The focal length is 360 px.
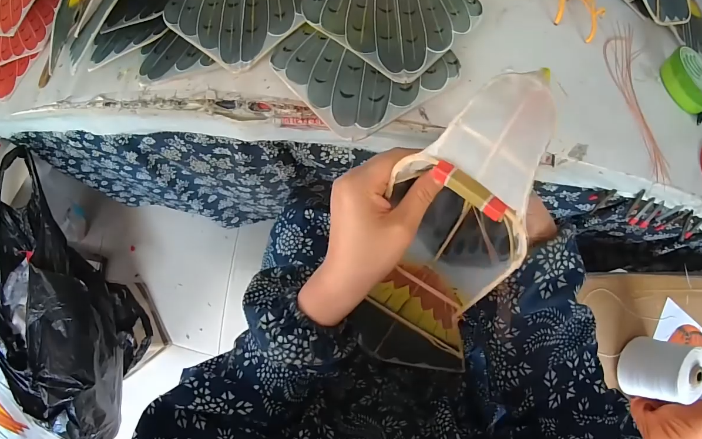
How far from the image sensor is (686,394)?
326mm

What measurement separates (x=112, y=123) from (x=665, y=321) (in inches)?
42.37

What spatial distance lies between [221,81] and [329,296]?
0.28m

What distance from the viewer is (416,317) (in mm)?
388

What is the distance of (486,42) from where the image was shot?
0.38 metres

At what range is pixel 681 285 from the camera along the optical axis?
1.732ft

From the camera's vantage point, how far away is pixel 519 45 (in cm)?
38.3

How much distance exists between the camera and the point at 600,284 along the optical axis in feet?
1.75

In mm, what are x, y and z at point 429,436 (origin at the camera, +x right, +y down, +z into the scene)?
(77, 228, 327)

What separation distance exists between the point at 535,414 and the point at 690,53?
58.6cm

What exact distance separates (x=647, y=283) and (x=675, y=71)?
0.42 meters

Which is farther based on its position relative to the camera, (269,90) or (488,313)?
(269,90)

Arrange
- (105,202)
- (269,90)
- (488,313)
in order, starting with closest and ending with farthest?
(488,313) < (269,90) < (105,202)

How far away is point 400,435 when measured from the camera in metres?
0.33

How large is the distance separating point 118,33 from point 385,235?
19.06 inches

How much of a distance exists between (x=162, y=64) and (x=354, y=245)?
1.178 ft

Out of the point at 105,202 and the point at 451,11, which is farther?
the point at 105,202

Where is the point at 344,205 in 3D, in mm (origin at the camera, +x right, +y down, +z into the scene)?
(-5, -10, 256)

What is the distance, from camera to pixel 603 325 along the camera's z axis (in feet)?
1.72

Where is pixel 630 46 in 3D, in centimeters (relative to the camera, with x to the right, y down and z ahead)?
(42.8, -28.7, 39.9)

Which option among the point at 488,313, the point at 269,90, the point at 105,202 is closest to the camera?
the point at 488,313

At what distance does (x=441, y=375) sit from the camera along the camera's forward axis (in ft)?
1.31

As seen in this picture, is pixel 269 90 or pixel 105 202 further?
pixel 105 202
